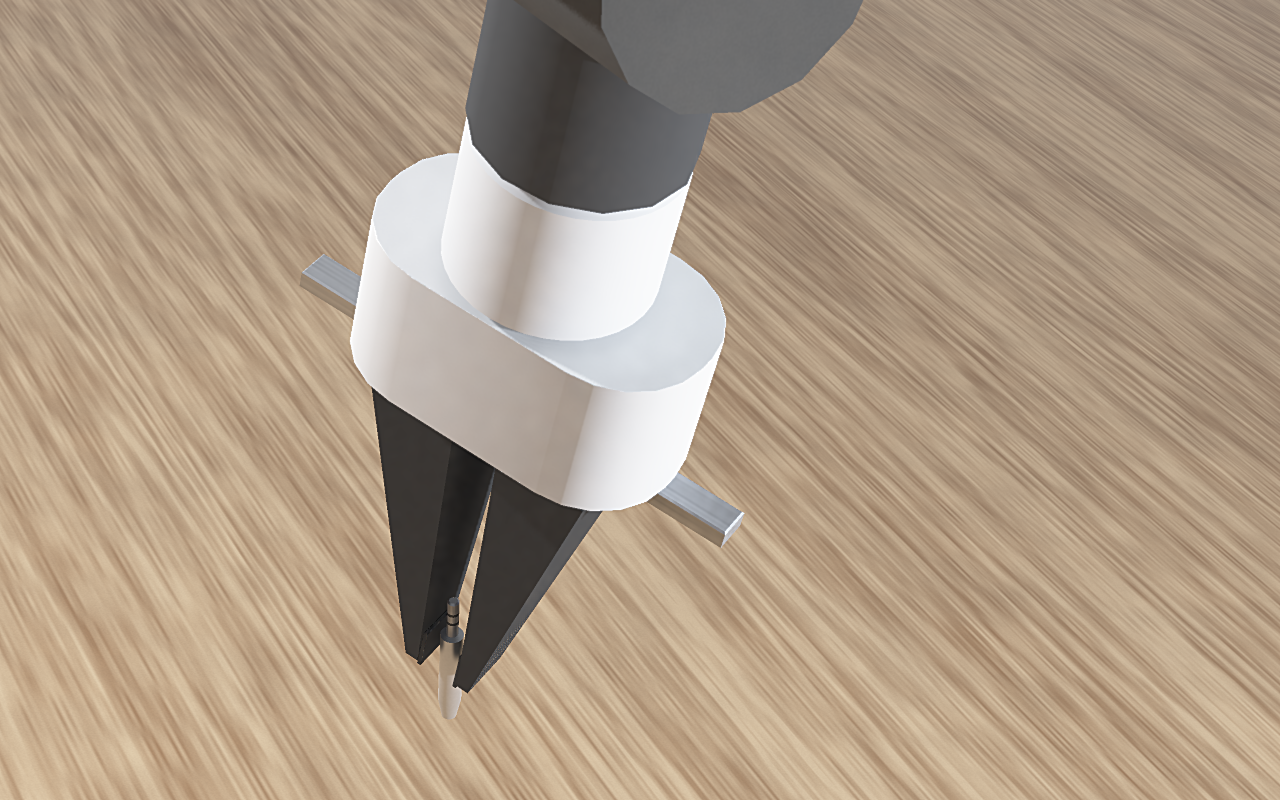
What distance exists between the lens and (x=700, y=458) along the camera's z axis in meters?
1.344

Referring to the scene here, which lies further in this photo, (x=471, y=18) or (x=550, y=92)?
(x=471, y=18)

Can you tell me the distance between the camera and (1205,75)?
2152mm

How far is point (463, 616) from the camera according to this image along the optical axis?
1.158 meters

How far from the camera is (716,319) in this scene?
654mm

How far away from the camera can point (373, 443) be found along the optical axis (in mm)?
1280

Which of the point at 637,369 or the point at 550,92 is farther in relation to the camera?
the point at 637,369

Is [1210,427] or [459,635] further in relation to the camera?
[1210,427]

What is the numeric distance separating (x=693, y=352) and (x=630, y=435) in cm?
2.5

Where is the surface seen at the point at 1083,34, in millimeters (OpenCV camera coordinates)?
(360, -297, 2177)

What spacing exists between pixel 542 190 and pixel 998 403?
35.99 inches

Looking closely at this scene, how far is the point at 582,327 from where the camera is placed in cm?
63.3

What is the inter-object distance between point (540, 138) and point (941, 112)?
4.443 feet

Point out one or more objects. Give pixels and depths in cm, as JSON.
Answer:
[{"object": "plug", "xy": [450, 661], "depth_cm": 76.4}]

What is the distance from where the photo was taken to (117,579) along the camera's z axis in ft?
3.681

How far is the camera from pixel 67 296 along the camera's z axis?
1345 mm

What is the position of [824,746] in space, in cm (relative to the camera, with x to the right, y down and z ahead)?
(7.8, 14.6, 113.1)

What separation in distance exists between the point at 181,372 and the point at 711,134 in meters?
0.564
